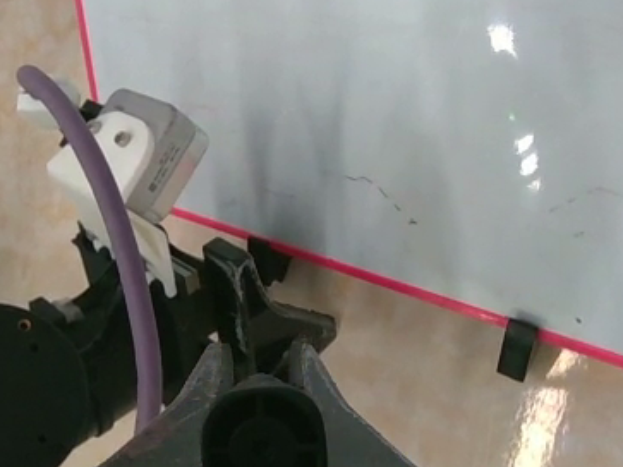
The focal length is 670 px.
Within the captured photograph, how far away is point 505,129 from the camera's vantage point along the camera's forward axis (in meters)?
0.271

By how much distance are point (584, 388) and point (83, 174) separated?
0.241 m

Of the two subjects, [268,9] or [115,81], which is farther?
[115,81]

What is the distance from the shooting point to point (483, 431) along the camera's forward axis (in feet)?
1.089

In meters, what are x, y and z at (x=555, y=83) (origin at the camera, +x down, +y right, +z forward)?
(-0.055, 0.089, 0.253)

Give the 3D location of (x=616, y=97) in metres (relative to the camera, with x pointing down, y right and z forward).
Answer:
(-0.048, 0.107, 0.242)

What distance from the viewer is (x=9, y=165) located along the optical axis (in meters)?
0.561

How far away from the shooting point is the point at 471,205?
0.291 metres

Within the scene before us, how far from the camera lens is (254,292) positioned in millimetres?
290

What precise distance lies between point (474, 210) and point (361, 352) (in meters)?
0.118

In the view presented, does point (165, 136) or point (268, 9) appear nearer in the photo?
point (165, 136)

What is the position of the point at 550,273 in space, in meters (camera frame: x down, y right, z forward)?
(0.017, 0.099, 0.282)

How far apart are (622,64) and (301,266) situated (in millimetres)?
214

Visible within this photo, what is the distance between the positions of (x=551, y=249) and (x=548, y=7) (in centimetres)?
9.4

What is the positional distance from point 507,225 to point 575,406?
9.8 centimetres

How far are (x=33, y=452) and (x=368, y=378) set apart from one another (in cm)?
21.6

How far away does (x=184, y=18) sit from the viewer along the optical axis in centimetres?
34.8

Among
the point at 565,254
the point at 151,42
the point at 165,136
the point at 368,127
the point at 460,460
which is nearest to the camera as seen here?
the point at 165,136

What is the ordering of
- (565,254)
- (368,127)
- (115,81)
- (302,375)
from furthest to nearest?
(115,81), (368,127), (565,254), (302,375)

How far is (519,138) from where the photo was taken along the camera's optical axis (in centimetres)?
26.9

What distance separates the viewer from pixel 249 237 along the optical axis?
0.378 meters

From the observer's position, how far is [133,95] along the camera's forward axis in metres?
0.254
